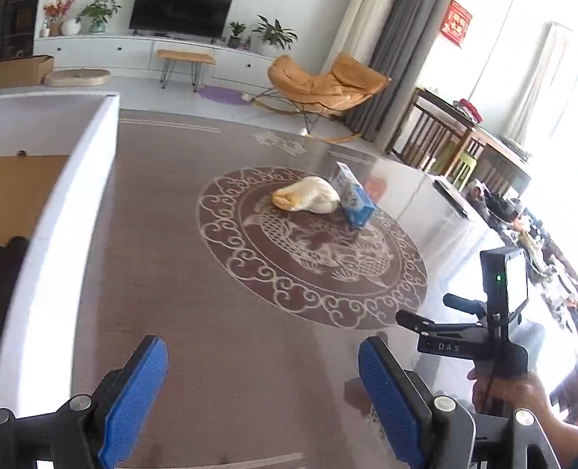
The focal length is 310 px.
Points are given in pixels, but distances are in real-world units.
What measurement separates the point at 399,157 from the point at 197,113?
165.9 cm

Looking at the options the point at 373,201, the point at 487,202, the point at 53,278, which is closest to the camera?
the point at 53,278

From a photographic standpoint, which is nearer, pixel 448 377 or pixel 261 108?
pixel 448 377

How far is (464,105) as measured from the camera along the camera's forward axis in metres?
2.06

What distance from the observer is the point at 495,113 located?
8.507 ft

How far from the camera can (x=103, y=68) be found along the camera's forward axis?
2.05 m

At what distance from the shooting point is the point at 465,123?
1829 mm

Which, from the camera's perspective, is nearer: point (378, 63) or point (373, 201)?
point (373, 201)

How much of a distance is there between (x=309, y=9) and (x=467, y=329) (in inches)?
120.90

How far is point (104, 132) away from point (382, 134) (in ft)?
8.56

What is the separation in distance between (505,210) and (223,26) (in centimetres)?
262.8

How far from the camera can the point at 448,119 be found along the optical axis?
6.898 feet

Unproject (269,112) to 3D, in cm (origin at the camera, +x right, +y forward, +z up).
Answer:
(-13.8, 229.2, 96.4)

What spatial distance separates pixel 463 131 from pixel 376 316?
225.4cm

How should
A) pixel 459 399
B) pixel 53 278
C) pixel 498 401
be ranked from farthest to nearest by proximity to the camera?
1. pixel 459 399
2. pixel 498 401
3. pixel 53 278

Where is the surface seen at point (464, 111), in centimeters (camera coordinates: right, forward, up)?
(139.5, 200.3, 98.3)

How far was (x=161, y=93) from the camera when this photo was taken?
6.689ft

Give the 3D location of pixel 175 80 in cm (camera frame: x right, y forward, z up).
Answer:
(-95.8, 234.2, 138.4)

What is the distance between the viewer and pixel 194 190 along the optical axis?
379 millimetres

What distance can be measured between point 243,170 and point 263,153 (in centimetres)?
9.2

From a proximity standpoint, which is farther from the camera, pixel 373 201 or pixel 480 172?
pixel 480 172

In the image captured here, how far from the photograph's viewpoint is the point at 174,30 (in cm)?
217.8

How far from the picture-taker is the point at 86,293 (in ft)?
0.71
